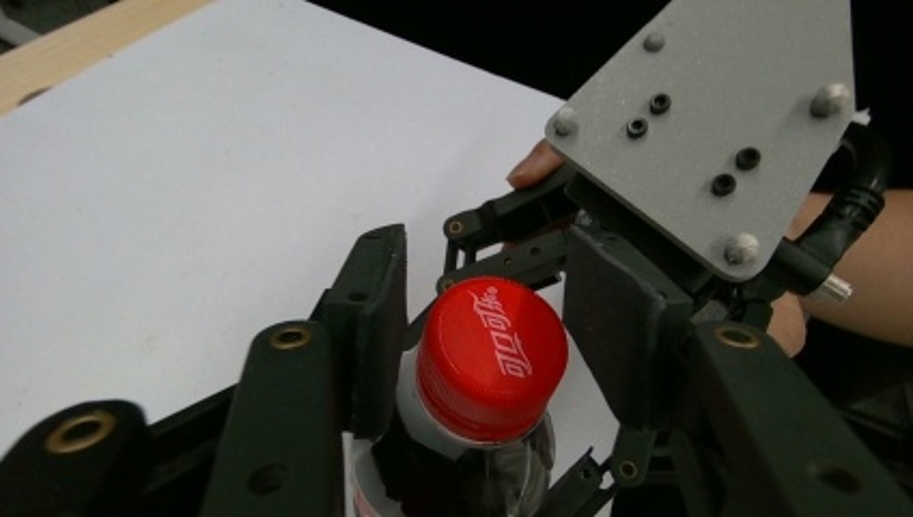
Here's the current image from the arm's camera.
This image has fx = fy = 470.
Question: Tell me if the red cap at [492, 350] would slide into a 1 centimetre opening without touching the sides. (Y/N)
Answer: N

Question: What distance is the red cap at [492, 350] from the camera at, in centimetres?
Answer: About 9.6 centimetres from the camera.

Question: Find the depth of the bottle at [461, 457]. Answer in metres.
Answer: 0.111 metres or so.

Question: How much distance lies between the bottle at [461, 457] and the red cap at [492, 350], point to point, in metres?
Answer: Roughly 0.033 metres.

